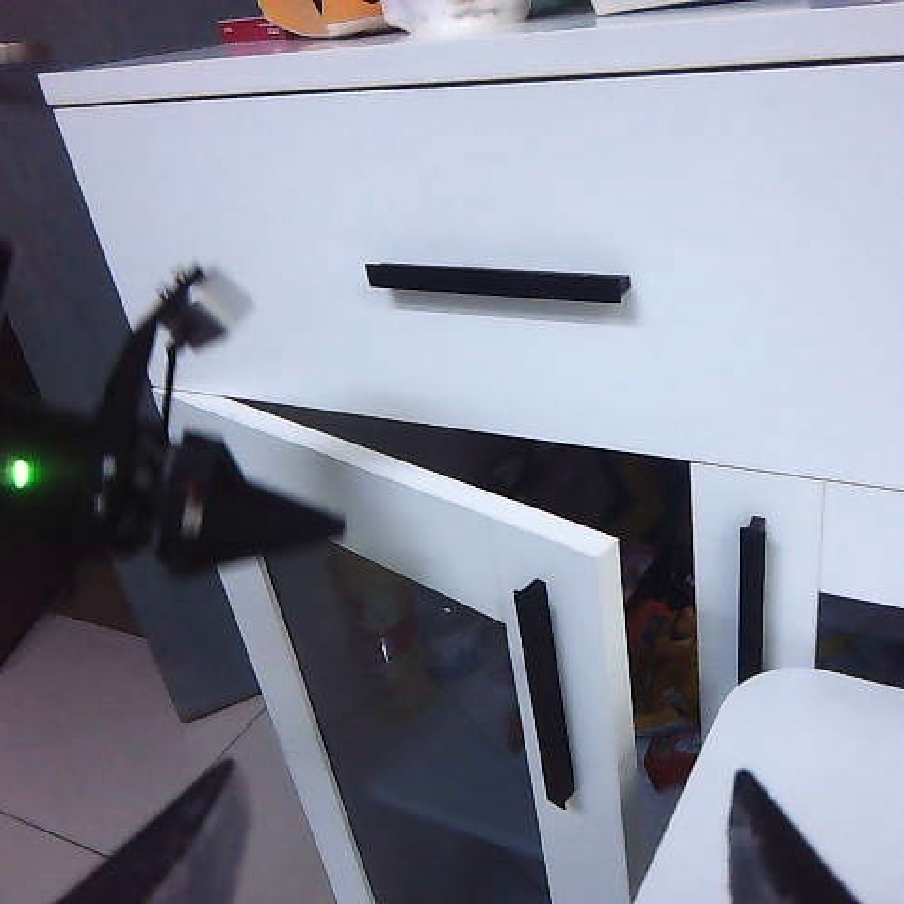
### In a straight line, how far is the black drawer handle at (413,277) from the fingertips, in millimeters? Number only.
383

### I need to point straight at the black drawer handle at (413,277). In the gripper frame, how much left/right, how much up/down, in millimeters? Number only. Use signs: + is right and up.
(-78, -77)

